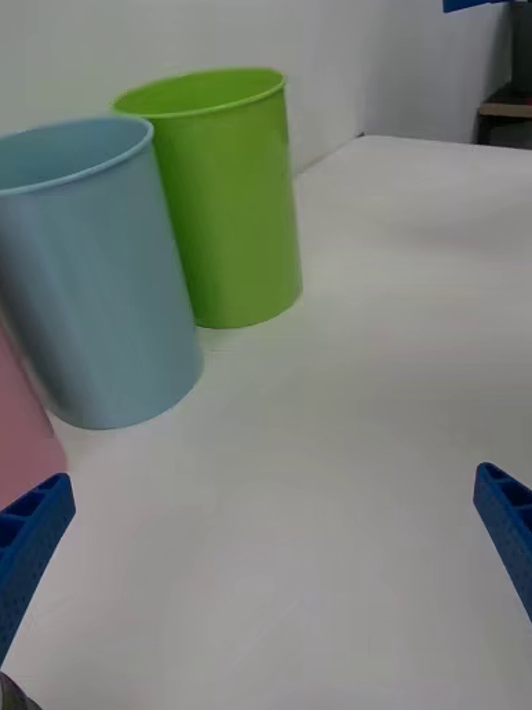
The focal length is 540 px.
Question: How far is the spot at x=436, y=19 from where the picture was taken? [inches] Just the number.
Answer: 41.5

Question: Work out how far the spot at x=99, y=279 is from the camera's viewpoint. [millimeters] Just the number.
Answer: 388

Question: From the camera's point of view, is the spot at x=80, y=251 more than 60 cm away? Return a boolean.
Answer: False

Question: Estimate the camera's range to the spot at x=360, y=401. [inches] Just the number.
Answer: 17.7

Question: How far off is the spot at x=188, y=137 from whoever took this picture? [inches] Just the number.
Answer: 17.1

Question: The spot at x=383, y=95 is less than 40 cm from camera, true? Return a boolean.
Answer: False

